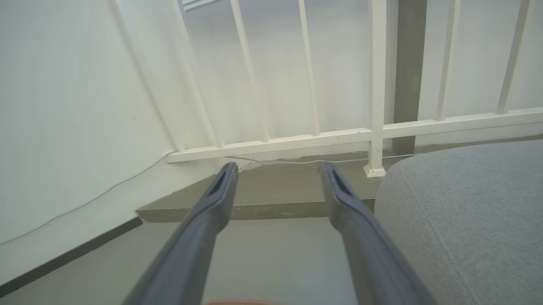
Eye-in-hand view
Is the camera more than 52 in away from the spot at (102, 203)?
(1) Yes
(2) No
(2) No
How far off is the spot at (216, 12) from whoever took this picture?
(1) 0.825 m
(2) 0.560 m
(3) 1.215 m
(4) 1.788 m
(1) 0.825 m
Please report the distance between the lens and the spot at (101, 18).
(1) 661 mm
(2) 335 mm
(1) 661 mm
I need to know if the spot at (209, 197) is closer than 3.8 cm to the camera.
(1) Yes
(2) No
(2) No
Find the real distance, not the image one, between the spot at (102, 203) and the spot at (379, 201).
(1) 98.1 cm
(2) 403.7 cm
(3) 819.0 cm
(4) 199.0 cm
(1) 98.1 cm
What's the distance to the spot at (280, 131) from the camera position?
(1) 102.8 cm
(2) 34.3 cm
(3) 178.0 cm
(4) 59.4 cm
(1) 102.8 cm
